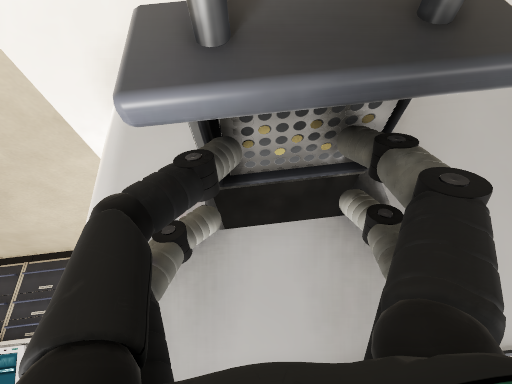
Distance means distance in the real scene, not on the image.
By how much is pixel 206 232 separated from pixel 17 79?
61.94 inches

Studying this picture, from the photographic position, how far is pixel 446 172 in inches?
3.08

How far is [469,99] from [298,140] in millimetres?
174

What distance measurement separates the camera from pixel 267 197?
0.222 m

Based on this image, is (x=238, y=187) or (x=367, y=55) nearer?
(x=367, y=55)

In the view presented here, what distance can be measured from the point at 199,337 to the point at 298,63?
13.1 centimetres

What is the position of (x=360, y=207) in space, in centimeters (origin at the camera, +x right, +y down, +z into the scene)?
(5.3, 0.8, 13.2)

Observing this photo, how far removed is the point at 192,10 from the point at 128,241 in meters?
0.063

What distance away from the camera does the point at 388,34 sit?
7.7 centimetres

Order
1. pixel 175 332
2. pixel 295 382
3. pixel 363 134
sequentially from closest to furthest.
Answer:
1. pixel 295 382
2. pixel 363 134
3. pixel 175 332

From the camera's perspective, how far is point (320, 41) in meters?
0.077

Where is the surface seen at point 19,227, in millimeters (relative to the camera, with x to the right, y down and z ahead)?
(-2155, 323, 2374)

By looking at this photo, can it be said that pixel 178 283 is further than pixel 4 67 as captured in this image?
No

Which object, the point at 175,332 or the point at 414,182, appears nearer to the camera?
the point at 414,182

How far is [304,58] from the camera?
7.3cm

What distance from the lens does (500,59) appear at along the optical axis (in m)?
0.071

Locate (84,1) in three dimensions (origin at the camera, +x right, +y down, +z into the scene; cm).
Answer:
(-13.3, -14.8, 20.2)

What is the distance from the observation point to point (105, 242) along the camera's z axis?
0.203 feet

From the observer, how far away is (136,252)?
2.52 inches

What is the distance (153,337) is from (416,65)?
11.1cm

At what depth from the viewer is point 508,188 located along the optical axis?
16.8 centimetres

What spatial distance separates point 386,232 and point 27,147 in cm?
202.4

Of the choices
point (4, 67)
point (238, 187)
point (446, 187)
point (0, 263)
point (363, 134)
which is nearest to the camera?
point (446, 187)
